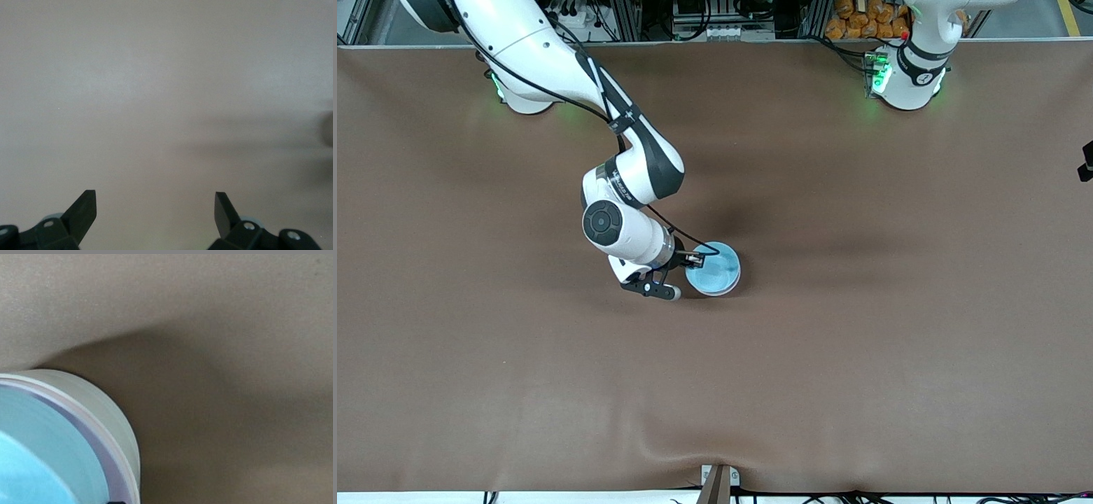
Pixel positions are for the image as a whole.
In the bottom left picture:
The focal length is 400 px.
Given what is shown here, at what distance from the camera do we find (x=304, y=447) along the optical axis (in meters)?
0.209

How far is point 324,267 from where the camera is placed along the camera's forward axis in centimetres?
18.1

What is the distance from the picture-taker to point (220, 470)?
8.78 inches

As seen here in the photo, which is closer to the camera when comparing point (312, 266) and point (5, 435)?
point (5, 435)

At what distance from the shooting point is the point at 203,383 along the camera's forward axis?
0.685 feet

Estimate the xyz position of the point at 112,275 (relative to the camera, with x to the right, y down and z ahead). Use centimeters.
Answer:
(-2.8, -5.3, 20.1)

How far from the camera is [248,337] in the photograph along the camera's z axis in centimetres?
19.7

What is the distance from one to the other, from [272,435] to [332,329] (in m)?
0.061

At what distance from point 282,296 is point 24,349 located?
5.55 inches

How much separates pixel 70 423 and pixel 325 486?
0.450 feet

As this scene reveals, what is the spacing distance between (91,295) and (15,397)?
8.1cm

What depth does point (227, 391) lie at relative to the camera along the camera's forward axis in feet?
0.682

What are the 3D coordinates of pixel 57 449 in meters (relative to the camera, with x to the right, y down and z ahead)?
(-0.038, 0.025, 0.136)

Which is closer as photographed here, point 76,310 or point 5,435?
point 5,435

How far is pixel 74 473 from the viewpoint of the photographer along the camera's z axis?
135mm

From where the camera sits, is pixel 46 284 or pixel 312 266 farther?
pixel 46 284

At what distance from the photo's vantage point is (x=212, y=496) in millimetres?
229

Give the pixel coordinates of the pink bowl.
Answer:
(119, 474)
